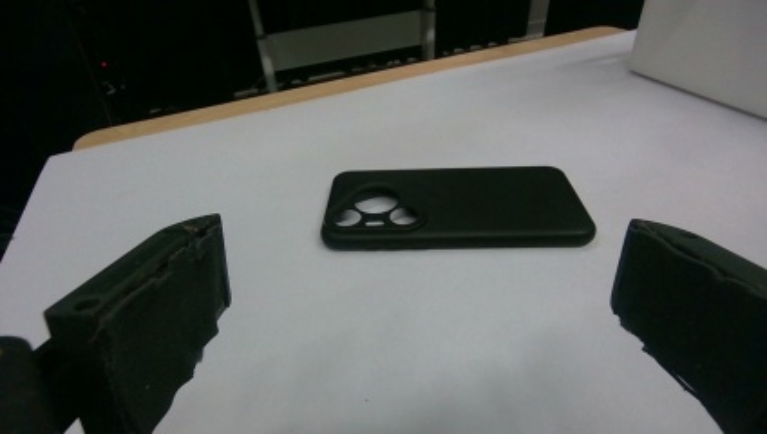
What would a ruler say the black phone case @ <458, 208> is, lengthwise?
About 16.1 cm
Let me know the depth of the black phone case @ <458, 208>.
About 24.8 cm
